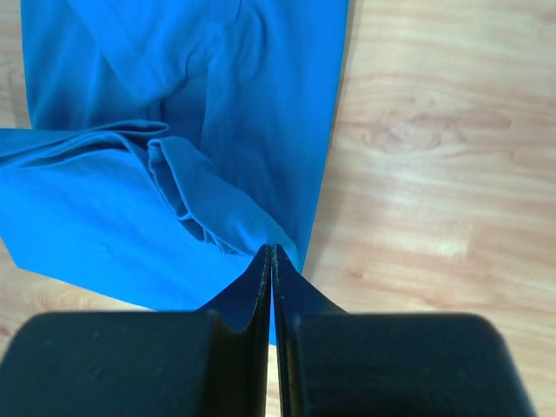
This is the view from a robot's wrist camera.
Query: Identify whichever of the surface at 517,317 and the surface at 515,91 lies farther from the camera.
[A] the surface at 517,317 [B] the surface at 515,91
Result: [A]
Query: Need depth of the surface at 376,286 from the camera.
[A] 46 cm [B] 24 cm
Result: [B]
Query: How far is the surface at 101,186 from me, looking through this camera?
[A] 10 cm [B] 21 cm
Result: [B]
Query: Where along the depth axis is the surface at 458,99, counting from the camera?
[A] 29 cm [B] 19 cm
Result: [B]
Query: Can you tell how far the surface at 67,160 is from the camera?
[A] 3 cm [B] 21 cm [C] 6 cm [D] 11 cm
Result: [B]
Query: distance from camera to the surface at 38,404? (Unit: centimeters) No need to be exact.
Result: 3 cm
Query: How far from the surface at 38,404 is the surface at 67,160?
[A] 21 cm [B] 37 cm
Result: [A]
